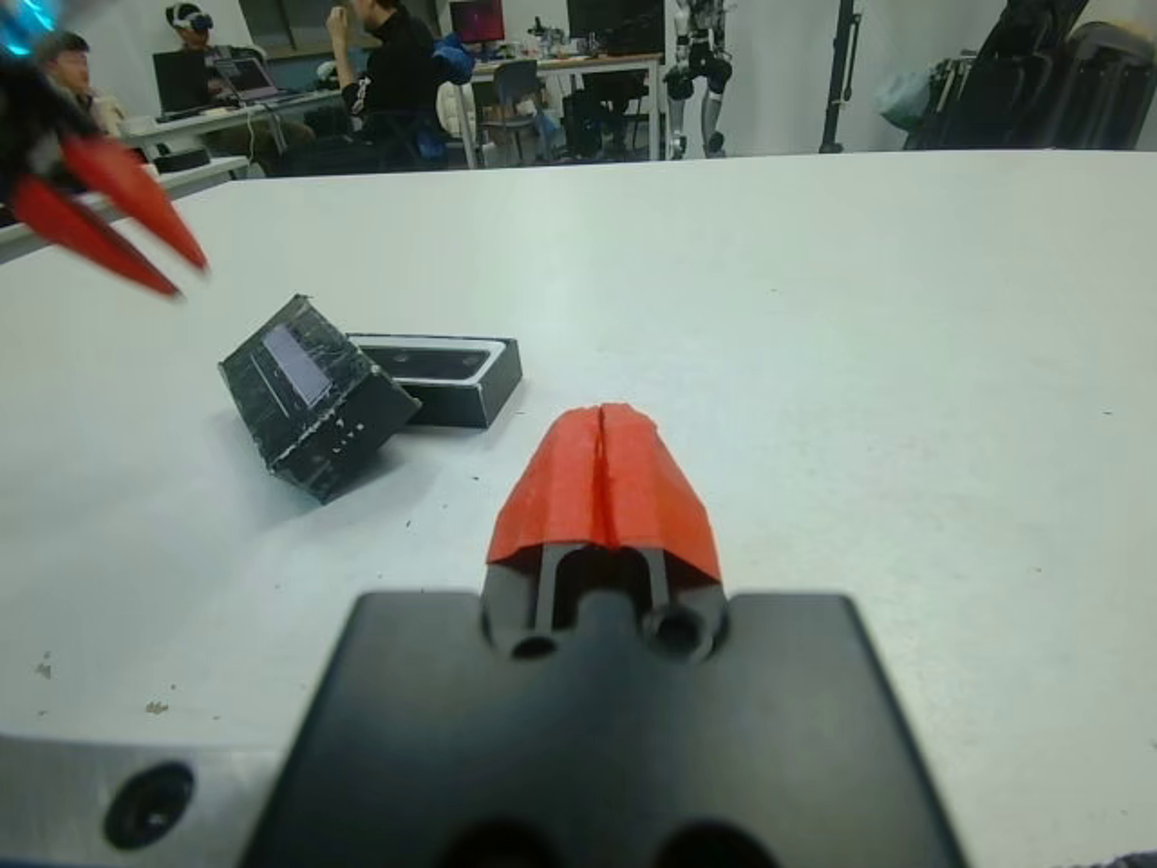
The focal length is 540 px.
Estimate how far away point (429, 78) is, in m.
2.485
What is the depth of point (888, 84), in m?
2.655
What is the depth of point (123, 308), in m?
0.407
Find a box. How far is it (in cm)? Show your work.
Location: (319, 407)
Edge pixels: (259, 447), (357, 349)
Apparent size = √((357 − 259)² + (447 − 349)²) = 139 px
Real size ≈ 5.3 cm
Distance from the camera = focal length × real size / apparent size = 540 × 5.3 / 139 = 20.6 cm
